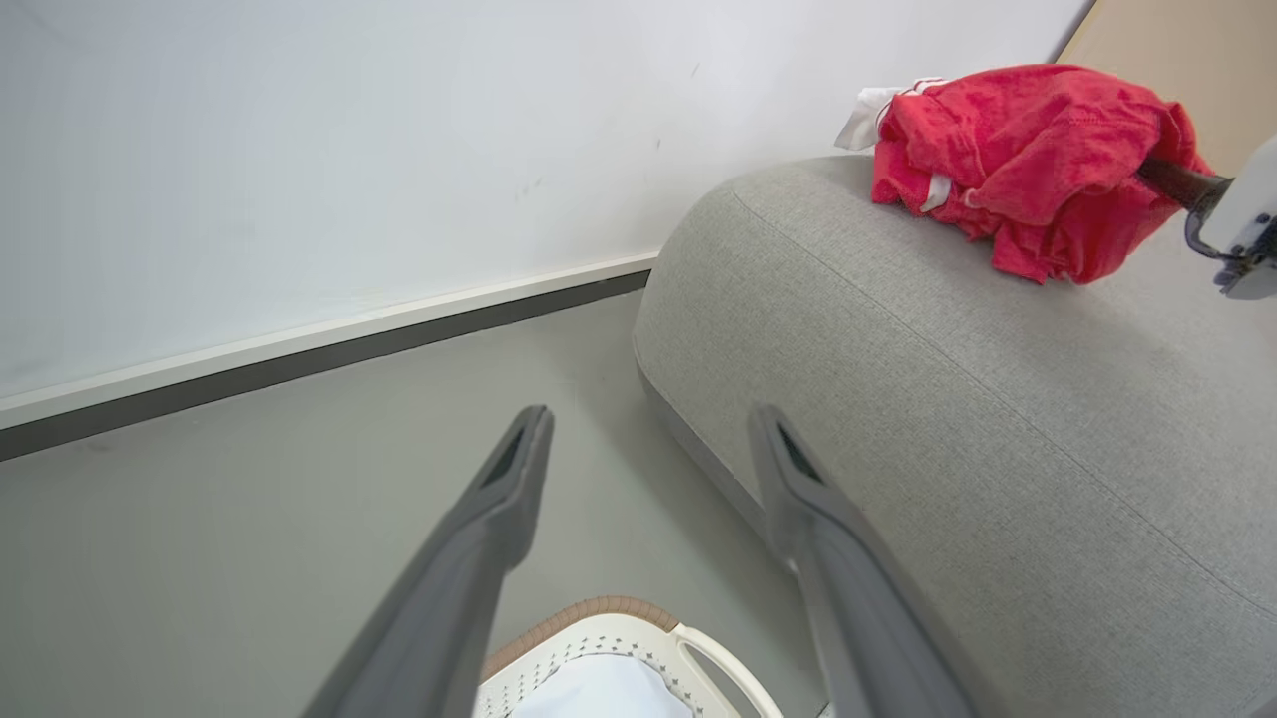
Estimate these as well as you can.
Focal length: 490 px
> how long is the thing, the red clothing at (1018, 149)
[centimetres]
I'd guess 21.4 centimetres.
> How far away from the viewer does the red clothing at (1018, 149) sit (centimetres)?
About 33.9 centimetres from the camera.
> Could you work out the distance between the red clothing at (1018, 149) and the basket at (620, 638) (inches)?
Around 18.1 inches, point to point.
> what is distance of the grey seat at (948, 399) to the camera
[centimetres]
Roughly 33.5 centimetres.
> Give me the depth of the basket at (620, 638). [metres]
Depth: 0.361 metres.
